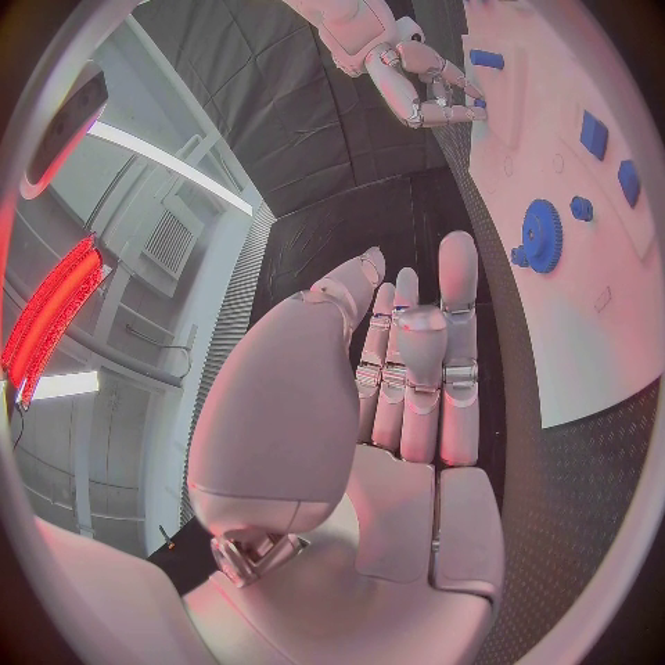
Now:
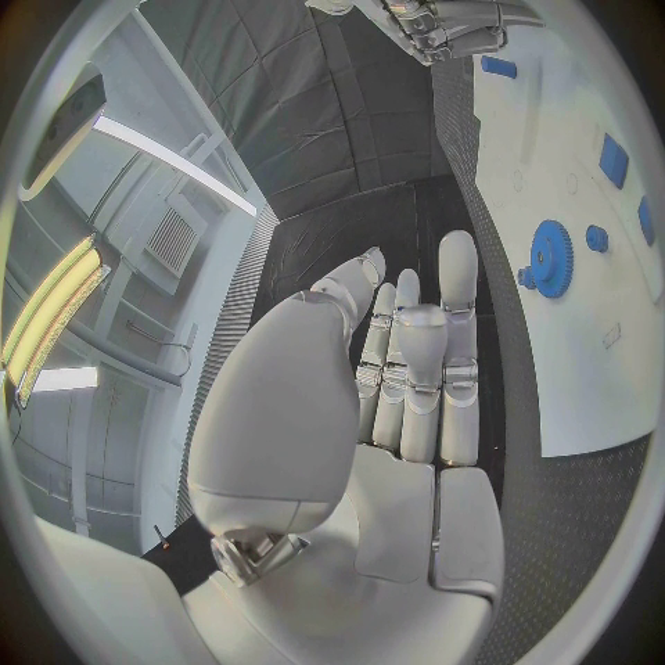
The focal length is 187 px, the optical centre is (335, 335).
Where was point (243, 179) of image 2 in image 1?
[238, 178]
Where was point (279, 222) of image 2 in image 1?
[276, 219]
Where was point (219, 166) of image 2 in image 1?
[214, 167]
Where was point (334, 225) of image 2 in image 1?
[331, 220]
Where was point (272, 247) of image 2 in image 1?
[269, 244]
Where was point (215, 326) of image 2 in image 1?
[214, 326]
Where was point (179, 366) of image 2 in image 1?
[179, 368]
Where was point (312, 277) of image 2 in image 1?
[311, 273]
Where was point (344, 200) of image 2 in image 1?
[340, 195]
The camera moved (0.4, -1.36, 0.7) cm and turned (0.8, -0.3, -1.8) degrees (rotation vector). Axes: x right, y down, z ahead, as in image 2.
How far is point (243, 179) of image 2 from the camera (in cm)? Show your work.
Same point in image 1: (238, 178)
Lens distortion: too large to triangulate
Depth ≈ 214.7 cm
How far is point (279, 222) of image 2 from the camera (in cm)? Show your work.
Same point in image 1: (276, 219)
Lens distortion: too large to triangulate
Depth ≈ 138.2 cm
